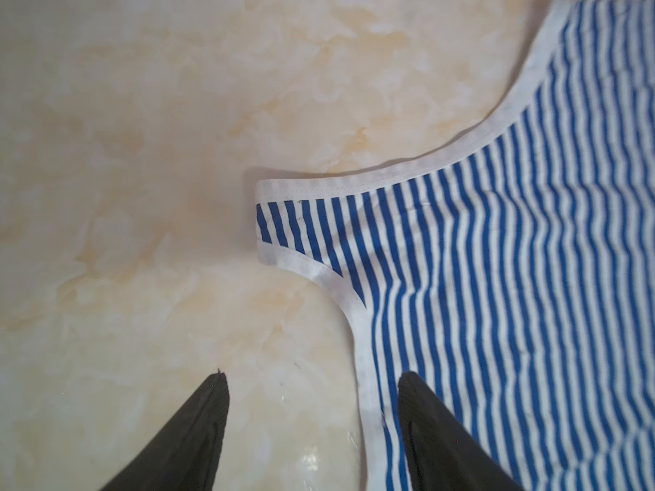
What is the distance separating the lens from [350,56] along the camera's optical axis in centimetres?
17.3

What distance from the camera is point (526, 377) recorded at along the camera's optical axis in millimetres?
183

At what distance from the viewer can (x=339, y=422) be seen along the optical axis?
6.97 inches

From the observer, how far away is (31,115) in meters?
0.16

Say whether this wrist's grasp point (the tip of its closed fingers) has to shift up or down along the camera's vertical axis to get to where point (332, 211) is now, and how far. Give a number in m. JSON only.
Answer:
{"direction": "up", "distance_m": 0.069}

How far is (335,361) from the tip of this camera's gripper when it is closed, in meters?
0.08

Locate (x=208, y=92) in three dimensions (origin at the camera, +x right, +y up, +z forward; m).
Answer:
(-0.077, 0.092, 0.168)

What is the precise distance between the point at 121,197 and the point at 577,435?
31.9 centimetres

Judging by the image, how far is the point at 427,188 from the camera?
0.18 meters

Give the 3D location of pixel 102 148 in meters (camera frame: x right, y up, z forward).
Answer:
(-0.144, 0.058, 0.165)

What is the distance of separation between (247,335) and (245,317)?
1.1 centimetres

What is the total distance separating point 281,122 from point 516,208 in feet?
0.51

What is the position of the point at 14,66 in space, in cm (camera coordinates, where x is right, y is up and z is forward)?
(-20.2, 10.8, 16.1)

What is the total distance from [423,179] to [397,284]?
64 millimetres

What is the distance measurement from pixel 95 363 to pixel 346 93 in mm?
227

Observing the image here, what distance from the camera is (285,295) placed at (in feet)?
0.57

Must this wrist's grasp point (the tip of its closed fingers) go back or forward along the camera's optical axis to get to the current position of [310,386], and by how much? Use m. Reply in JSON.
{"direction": "forward", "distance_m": 0.080}

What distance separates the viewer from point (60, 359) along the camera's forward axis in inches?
6.53

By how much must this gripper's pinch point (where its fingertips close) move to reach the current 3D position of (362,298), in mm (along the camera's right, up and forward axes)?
(29, 18, 81)

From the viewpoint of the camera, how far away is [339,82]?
0.17 meters

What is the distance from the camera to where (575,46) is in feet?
0.59

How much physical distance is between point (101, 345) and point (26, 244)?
0.08 meters
